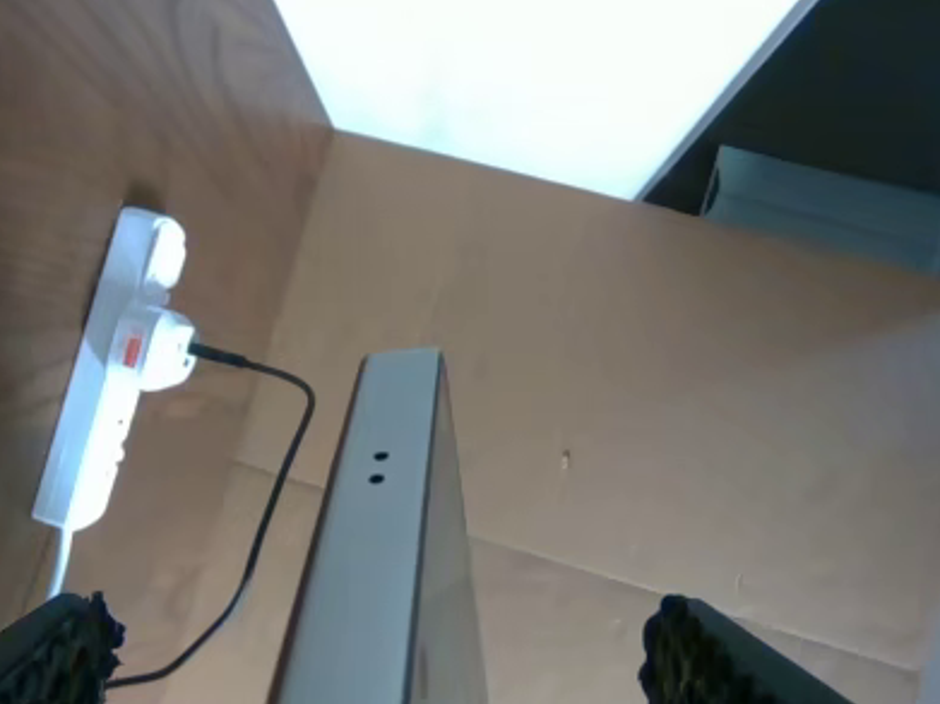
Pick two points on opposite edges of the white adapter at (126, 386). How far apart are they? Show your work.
Real size ≈ 20.5 cm
Endpoints: (86, 527), (174, 223)
Size in pixels = √((174 - 86)² + (527 - 223)²) = 316 px
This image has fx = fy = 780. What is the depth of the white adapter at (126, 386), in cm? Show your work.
Distance = focal length × real size / size in pixels = 780 × 20.5 / 316 = 50.6 cm
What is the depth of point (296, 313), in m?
0.91
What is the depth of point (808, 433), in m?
0.82
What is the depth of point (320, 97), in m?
0.84
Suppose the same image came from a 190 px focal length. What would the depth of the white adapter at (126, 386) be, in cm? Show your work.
Distance = focal length × real size / size in pixels = 190 × 20.5 / 316 = 12.3 cm
